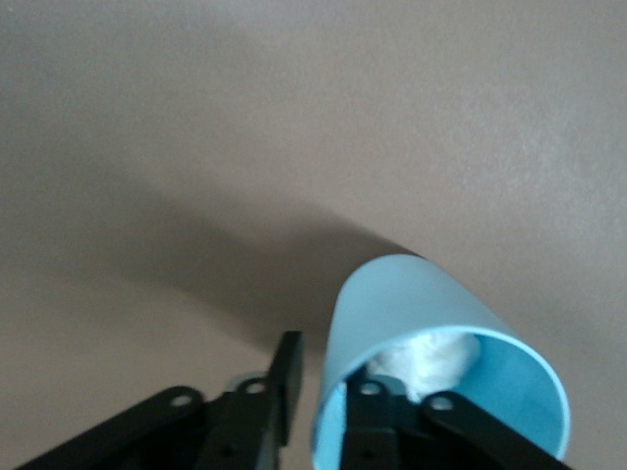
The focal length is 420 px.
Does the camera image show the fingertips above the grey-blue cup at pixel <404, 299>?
no
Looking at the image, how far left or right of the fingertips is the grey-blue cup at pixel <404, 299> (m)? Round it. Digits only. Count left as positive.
-0.03
